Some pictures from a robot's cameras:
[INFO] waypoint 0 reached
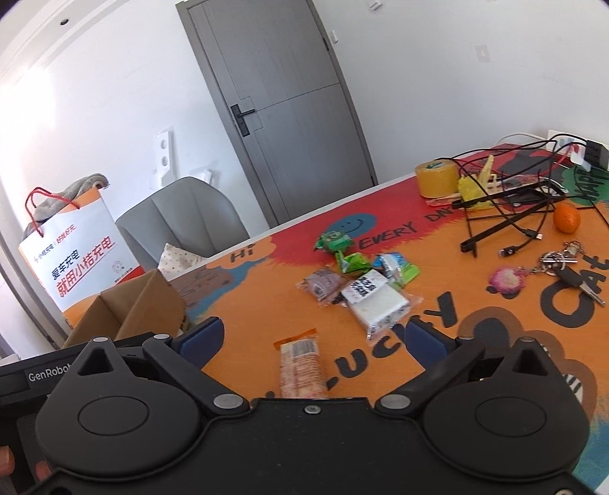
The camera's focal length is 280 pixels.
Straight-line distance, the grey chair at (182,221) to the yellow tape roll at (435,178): 86.7 cm.
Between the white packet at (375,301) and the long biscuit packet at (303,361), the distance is 9.4 cm.
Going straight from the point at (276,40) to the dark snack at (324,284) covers 187.9 cm.
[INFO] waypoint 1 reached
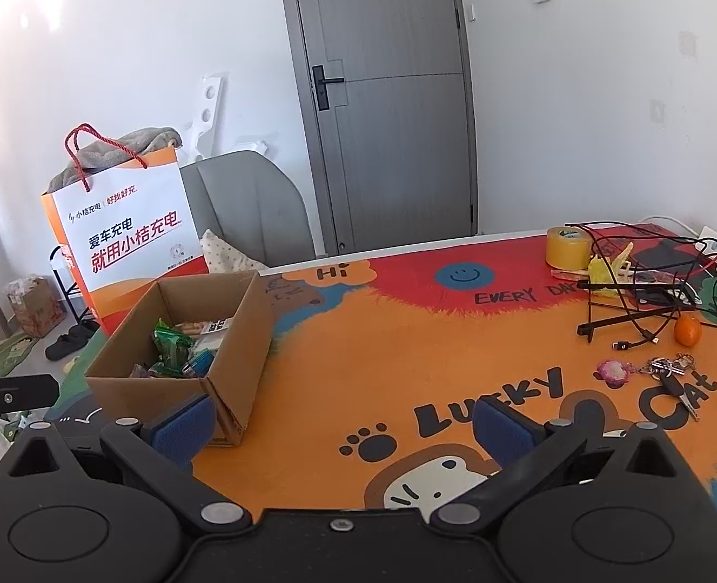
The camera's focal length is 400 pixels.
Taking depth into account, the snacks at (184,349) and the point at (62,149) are 218.0 cm apart.
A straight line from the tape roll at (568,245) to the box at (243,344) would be 50.0 cm long.
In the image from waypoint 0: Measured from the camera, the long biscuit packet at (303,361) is 24.7 cm away.
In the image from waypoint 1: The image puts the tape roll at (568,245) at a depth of 57.6 cm.
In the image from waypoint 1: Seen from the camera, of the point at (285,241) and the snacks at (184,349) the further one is the point at (285,241).
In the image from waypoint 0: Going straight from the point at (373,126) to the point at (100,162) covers 195.3 cm.
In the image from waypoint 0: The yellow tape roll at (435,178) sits 44.7 cm from the camera.
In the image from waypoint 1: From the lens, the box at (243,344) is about 40.8 cm away.
